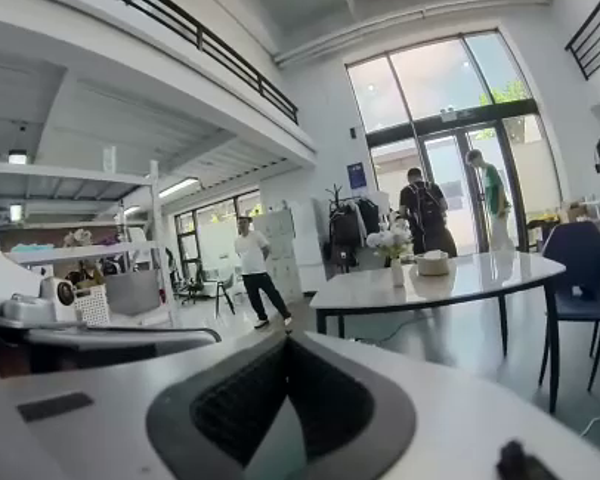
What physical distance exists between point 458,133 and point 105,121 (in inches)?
220.65

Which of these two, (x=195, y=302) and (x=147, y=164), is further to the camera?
(x=195, y=302)

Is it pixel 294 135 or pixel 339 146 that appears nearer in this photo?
pixel 294 135

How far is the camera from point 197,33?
6.152ft

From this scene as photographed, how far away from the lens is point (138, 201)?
4834mm

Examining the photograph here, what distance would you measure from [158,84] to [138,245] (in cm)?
140.3

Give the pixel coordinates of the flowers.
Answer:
[389,240]

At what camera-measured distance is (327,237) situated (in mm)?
4239

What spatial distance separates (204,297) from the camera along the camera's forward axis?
220.20 inches

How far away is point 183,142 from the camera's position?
2872 millimetres

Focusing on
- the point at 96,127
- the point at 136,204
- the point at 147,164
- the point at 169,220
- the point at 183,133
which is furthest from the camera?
the point at 169,220

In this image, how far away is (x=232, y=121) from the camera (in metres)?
2.307

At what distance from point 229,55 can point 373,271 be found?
3.774m

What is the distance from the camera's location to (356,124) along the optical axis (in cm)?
397.5

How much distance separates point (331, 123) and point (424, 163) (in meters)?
1.992

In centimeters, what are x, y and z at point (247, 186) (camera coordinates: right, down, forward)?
(-124.8, -126.4, 510.2)

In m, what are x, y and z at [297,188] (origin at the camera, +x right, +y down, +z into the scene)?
(-0.041, -1.076, 4.540)

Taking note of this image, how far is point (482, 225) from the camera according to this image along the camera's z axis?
11.517 ft

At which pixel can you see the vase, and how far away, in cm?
[395,275], 104.2 cm
